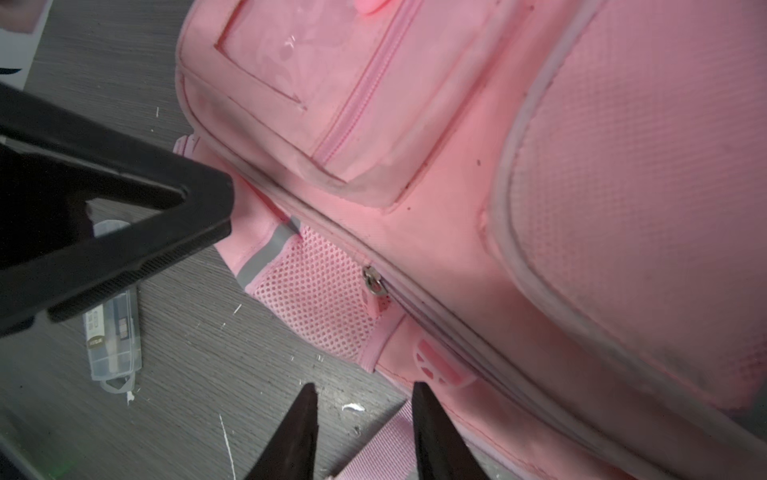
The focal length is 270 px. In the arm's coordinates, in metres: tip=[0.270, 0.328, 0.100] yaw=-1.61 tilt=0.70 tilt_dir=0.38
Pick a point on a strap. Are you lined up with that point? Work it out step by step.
Strap: at (384, 461)
Spot straight below the gripper: (393, 362)
Offset right in the picture ≈ -0.016 m
Offset up in the picture ≈ -0.065 m
Picture right, in the arm's axes = (cos(yaw), sin(yaw)) = (cos(-1.61), sin(-1.61)) = (-0.039, -0.999)
Picture up, in the arm's axes = (-sin(yaw), cos(yaw)) = (0.999, -0.039)
Move = offset right × picture right + offset up × picture up = -0.016 × (-0.039, -0.999) + (-0.065) × (0.999, -0.039) = (-0.064, 0.019) m
New position = tip + move = (0.270, 0.328) + (-0.064, 0.019) = (0.206, 0.347) m
Length of the move = √((-0.064)² + 0.019²) = 0.067 m
Lined up (within 0.02 m)? 0.067 ≥ 0.02, so no
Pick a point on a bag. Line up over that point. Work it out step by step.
Bag: at (493, 167)
Spot straight below the gripper: (393, 362)
Offset right in the picture ≈ 0.047 m
Offset up in the picture ≈ 0.075 m
Picture right, in the arm's axes = (cos(yaw), sin(yaw)) = (cos(-1.61), sin(-1.61)) = (-0.039, -0.999)
Picture up, in the arm's axes = (-sin(yaw), cos(yaw)) = (0.999, -0.039)
Move = offset right × picture right + offset up × picture up = 0.047 × (-0.039, -0.999) + 0.075 × (0.999, -0.039) = (0.073, -0.050) m
New position = tip + move = (0.270, 0.328) + (0.073, -0.050) = (0.343, 0.278) m
Length of the move = √(0.073² + (-0.050)²) = 0.088 m
Lined up already (within 0.02 m)? 0.088 ≥ 0.02, so no
